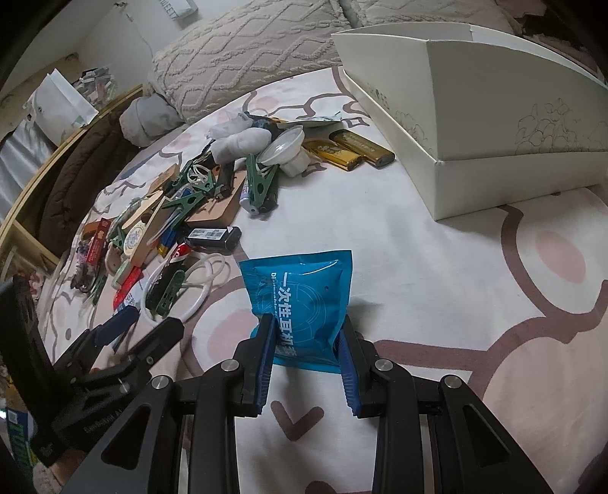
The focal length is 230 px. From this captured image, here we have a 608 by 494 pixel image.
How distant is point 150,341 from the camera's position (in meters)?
0.12

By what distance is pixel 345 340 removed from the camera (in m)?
0.10

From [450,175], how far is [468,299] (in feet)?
0.23

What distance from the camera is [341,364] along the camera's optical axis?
0.10 metres

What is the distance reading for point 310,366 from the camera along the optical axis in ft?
0.38

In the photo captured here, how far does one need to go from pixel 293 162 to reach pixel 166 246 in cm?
17.0

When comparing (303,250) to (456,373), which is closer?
(456,373)

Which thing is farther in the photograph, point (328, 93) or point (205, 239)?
point (328, 93)

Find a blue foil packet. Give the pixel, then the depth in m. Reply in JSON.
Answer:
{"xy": [302, 296], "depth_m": 0.110}

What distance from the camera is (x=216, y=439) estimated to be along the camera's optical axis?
0.04 m

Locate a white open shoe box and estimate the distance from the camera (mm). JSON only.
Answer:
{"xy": [475, 114], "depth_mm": 78}

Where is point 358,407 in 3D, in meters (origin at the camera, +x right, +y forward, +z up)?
(0.017, 0.064, -0.047)

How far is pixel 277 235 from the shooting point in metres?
0.18

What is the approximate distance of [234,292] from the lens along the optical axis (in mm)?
164

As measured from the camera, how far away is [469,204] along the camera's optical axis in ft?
0.42

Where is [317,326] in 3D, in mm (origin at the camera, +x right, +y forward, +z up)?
(5, 107, -30)

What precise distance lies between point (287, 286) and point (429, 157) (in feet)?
0.35

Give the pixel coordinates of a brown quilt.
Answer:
[76,175]

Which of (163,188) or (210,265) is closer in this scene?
(210,265)

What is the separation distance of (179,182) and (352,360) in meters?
0.31
